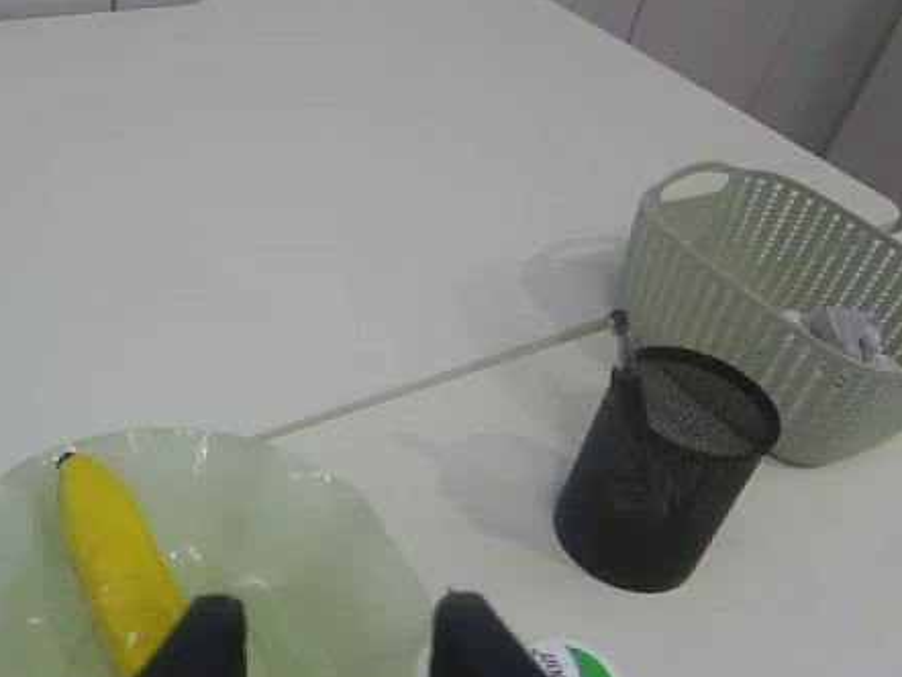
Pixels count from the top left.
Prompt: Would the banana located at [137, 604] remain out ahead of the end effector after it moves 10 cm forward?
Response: Yes.

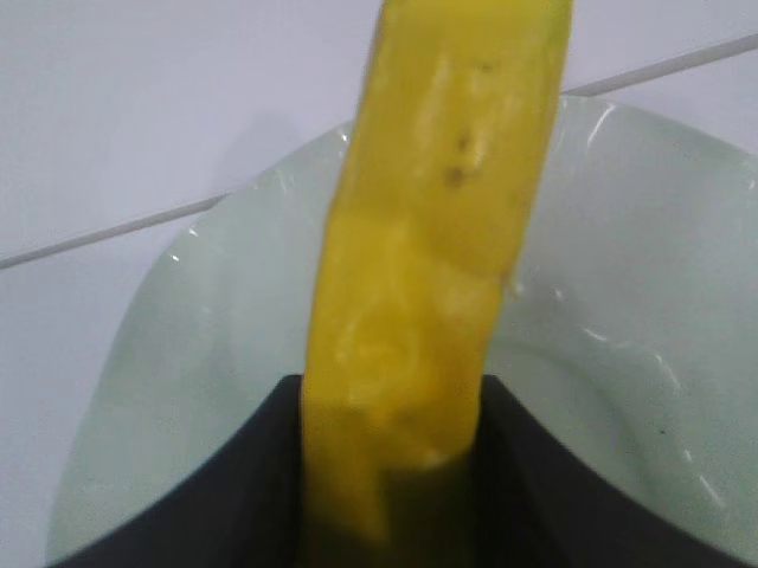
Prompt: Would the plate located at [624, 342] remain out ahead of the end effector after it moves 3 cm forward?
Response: Yes.

